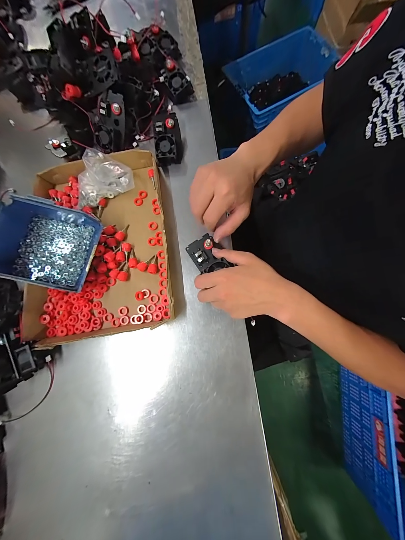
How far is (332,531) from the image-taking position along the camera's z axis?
2.949 feet

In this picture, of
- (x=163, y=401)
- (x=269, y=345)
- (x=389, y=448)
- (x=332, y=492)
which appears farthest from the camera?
(x=332, y=492)

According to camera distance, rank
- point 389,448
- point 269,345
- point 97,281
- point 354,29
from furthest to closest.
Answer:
point 354,29, point 389,448, point 269,345, point 97,281

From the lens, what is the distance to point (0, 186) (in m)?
0.405

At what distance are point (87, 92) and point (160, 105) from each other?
132mm

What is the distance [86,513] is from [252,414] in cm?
26.6

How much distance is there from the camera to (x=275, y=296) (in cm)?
23.9

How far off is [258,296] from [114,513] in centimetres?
35.4

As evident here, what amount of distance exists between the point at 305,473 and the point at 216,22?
2.763 m

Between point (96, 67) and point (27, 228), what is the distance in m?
0.307

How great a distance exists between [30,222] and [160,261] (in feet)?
0.760

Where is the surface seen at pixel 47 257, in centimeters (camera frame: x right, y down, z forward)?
(-26.2, -2.1, 31.2)

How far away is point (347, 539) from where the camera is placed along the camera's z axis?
881 millimetres

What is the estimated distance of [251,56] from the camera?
3.462 feet

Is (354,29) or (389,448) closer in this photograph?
(389,448)

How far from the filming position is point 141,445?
27.1 centimetres

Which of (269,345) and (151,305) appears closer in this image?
(151,305)

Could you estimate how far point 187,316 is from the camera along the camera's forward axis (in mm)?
313

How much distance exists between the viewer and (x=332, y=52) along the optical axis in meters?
1.036

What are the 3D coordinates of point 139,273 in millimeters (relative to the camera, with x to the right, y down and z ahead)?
(-111, 7, 325)

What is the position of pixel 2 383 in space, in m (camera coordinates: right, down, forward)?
(-0.280, 0.160, 0.258)

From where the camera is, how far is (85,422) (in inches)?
11.22

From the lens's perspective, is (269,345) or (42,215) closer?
(42,215)
